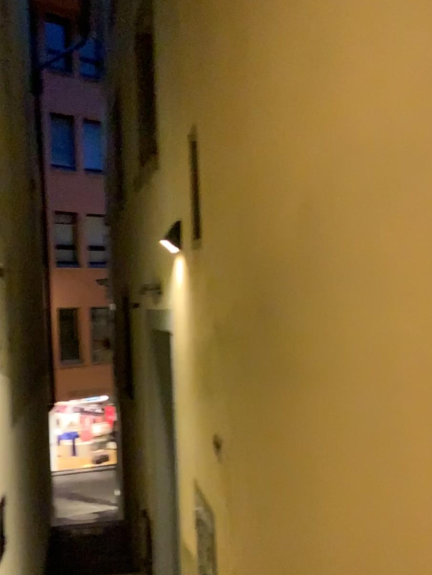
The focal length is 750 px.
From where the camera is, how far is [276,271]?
7.58 feet

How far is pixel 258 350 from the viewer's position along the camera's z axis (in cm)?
283

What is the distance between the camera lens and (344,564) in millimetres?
1842

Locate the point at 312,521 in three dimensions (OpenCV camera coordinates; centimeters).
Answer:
(27, 67, 213)

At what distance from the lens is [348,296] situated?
1.78m

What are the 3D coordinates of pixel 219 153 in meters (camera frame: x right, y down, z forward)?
(0.01, -0.53, 3.01)

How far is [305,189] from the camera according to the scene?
2075 mm

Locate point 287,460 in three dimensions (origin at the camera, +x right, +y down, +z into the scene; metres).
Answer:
(0.22, 0.54, 2.32)

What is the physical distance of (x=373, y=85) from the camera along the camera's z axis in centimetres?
159

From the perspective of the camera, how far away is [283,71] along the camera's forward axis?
7.23 feet

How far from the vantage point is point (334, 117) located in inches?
72.3

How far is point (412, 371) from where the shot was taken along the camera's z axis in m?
1.44

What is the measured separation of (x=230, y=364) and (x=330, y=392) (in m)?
1.25
